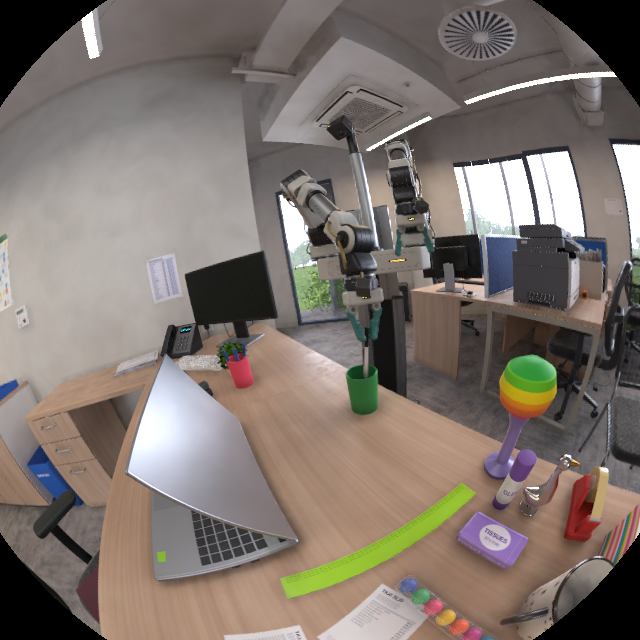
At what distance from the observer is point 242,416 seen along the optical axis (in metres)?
0.569

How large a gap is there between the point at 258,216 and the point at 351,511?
4.375 meters

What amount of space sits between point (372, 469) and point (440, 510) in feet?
0.487

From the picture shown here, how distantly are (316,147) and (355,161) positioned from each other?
3.408 meters

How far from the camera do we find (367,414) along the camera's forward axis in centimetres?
50.9

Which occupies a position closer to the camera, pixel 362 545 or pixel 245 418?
pixel 362 545

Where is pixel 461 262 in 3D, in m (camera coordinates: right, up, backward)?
(1.146, 0.466, -1.597)

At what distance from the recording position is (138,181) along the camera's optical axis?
104.9 centimetres

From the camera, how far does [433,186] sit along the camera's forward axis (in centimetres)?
292.4

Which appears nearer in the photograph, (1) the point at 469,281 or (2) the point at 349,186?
(1) the point at 469,281

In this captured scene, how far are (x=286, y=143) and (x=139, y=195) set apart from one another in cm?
317.5

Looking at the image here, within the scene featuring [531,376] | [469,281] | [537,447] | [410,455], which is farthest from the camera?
[469,281]

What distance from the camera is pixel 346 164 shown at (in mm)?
3287

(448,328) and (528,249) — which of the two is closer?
(528,249)

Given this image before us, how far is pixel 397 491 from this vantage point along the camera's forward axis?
28.9 cm

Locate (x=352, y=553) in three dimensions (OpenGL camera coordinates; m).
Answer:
(0.044, -0.313, -0.195)

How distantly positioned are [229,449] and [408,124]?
122.60 inches

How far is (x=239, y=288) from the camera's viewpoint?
1113 millimetres

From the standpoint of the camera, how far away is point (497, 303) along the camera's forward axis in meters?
1.199

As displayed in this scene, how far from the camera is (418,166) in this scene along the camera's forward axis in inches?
115.03

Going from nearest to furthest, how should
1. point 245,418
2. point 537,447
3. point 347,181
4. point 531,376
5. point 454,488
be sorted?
1. point 531,376
2. point 454,488
3. point 245,418
4. point 537,447
5. point 347,181

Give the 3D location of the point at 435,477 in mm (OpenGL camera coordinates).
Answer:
(195, -265, -293)

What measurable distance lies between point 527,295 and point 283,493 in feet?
5.260
